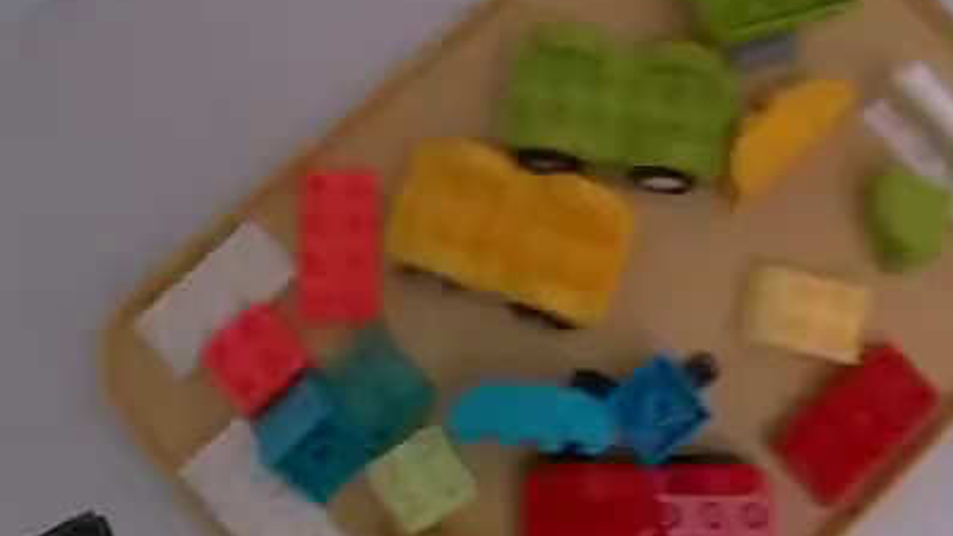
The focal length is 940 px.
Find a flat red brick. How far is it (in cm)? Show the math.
Pixel: (337, 246)
Opposite edges: (339, 169), (339, 323)
Size in the image = 323 - 169 = 154 px
Physical size ≈ 6.6 cm
Depth = focal length · physical size / size in the image = 940 · 6.6 / 154 = 40.3 cm
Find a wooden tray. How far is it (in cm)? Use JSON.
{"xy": [186, 443], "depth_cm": 37.8}
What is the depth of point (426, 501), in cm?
35.6
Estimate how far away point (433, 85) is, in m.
0.42
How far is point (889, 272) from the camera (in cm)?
40.1
